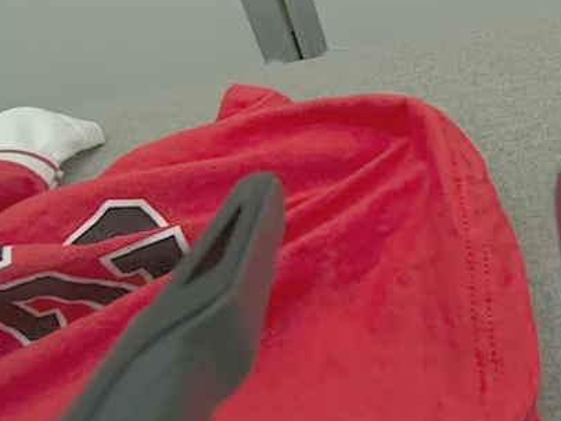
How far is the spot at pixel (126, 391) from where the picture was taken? around 2.9 in
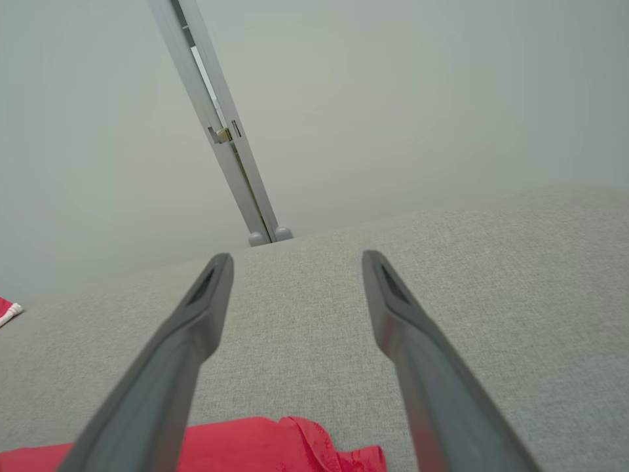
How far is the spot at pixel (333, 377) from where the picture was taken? around 10.1 in
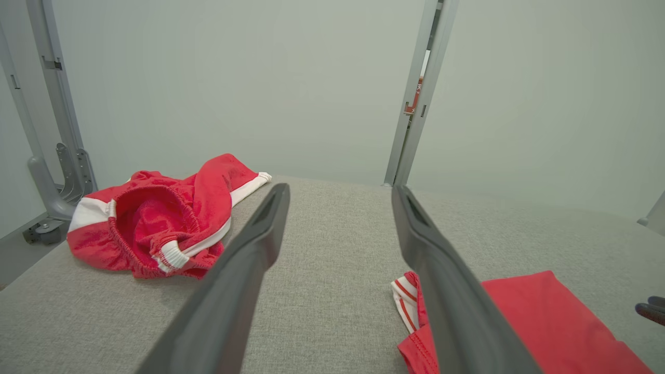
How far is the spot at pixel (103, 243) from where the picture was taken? around 9.9 in
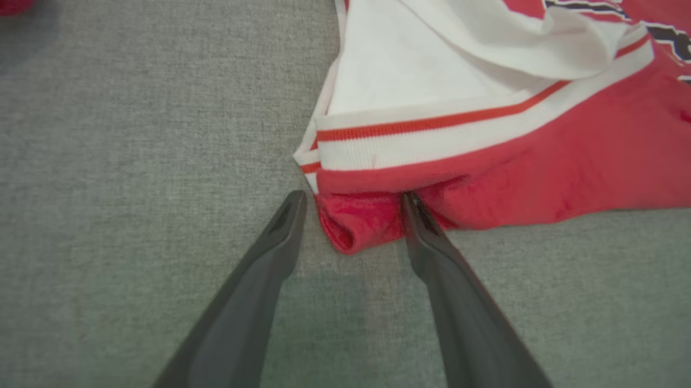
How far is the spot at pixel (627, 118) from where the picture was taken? around 4.7 in
